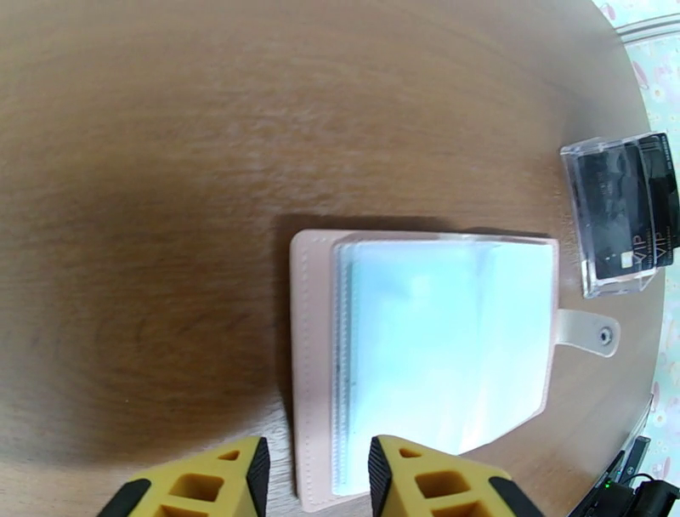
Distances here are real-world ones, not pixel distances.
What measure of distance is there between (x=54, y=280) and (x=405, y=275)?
113mm

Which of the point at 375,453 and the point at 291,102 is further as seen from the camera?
the point at 291,102

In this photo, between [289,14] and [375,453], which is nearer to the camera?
[375,453]

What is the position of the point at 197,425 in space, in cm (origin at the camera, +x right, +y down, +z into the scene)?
(-4.0, 4.9, 10.0)

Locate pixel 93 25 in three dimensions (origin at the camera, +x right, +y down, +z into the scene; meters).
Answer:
(-0.078, -0.082, 0.077)

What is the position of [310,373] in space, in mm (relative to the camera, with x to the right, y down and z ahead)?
(-4, 33, 111)

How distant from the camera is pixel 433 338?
0.127m

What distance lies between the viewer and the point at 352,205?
4.63 inches

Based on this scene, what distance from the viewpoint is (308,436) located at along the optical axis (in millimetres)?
111

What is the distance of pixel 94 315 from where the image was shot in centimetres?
8.7

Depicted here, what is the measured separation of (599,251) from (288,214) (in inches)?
7.98

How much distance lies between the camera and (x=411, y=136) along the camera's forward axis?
12.7cm

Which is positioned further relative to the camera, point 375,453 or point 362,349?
point 362,349

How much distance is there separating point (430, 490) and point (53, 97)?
0.496ft

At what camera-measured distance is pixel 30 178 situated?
0.075 metres

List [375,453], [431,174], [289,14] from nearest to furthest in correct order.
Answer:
1. [375,453]
2. [289,14]
3. [431,174]

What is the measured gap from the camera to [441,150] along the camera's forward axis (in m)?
0.132

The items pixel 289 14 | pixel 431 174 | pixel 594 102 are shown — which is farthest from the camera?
pixel 594 102

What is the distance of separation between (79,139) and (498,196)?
6.53 inches

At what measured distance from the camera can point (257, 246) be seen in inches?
4.16

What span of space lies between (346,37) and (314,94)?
31 mm

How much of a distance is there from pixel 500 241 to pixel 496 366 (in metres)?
0.057

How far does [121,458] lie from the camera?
8.9 centimetres
